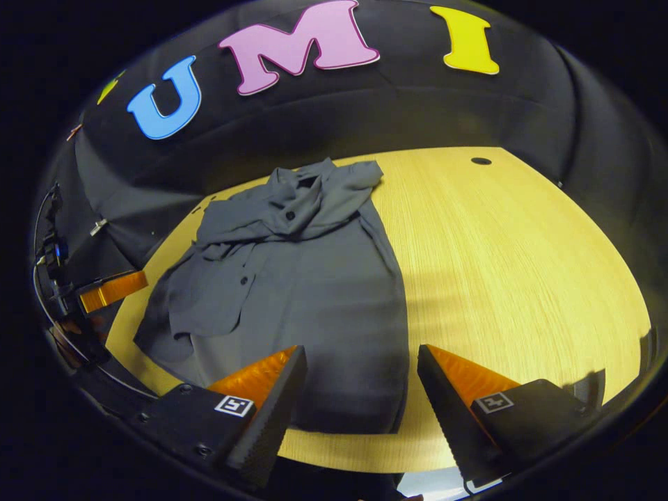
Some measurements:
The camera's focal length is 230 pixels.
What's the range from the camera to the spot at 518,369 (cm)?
12.5cm.
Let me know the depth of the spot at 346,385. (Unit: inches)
6.7in.
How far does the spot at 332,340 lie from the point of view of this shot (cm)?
21.4cm.
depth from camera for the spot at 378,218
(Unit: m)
0.351m.
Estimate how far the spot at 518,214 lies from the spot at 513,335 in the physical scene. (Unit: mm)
249mm.
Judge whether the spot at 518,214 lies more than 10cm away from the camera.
Yes.
